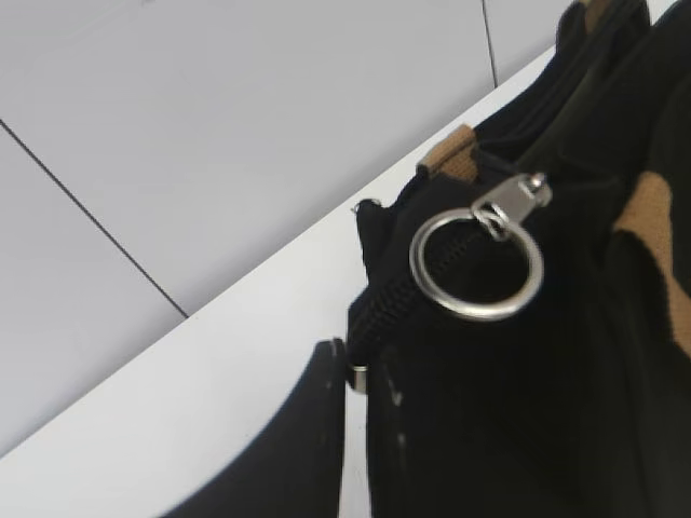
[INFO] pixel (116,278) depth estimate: 50.3cm.
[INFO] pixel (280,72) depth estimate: 51.5cm.
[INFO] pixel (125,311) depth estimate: 52.4cm.
